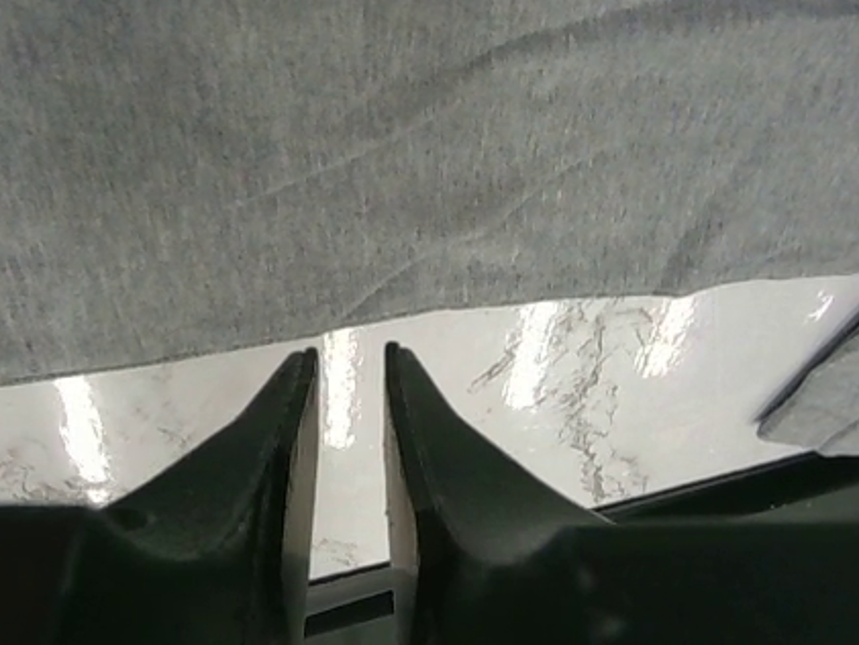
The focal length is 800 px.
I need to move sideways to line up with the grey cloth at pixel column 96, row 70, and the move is 4.7 centimetres to the left.
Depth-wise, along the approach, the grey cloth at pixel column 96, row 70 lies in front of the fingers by 4.3 centimetres.
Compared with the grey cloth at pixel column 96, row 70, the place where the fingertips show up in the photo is lower.
